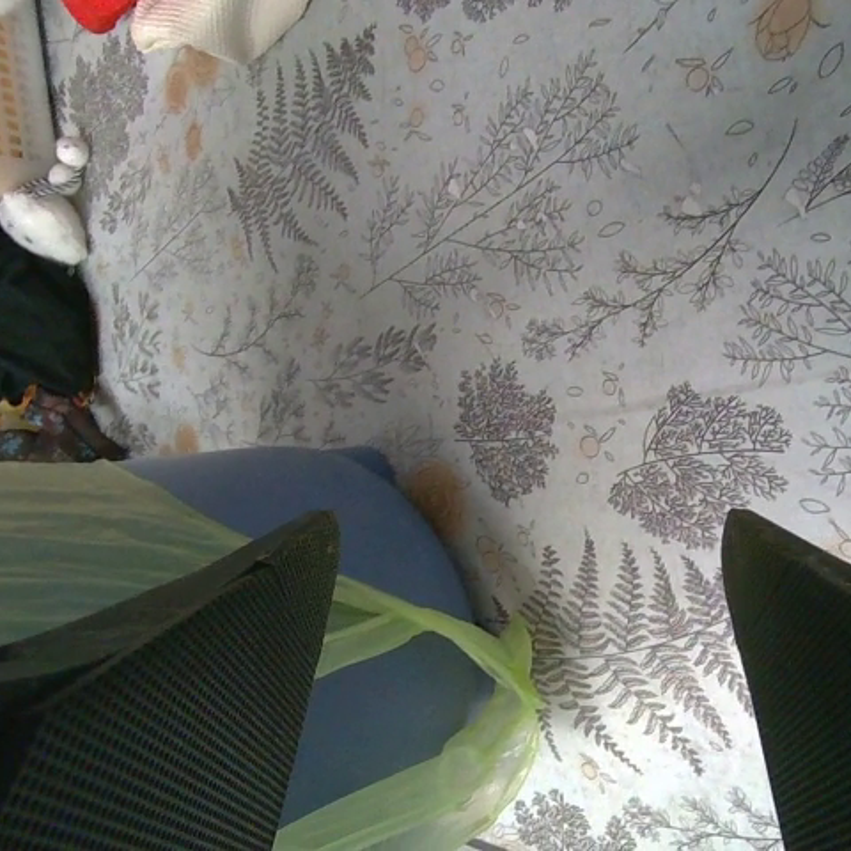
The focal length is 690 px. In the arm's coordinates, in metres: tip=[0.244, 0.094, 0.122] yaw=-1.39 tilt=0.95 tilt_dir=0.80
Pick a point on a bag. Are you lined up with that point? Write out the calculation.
Bag: pixel (437, 805)
Going straight down, the gripper lands at: (738, 448)
Error right in the picture: about -0.071 m
Error up in the picture: about -0.123 m
Picture right, in the arm's axes = (cos(yaw), sin(yaw)) = (cos(-1.39), sin(-1.39)) = (0.180, -0.984)
Picture up, in the arm's axes = (-sin(yaw), cos(yaw)) = (0.984, 0.180)
Move = error right * picture right + error up * picture up = -0.071 * (0.180, -0.984) + (-0.123) * (0.984, 0.180) = (-0.134, 0.048) m
Target = tip + move = (0.244, 0.094) + (-0.134, 0.048) = (0.110, 0.142) m
Length of the move = sqrt((-0.134)^2 + 0.048^2) = 0.142 m
Lined up (within 0.02 m)? 0.142 >= 0.02, so no
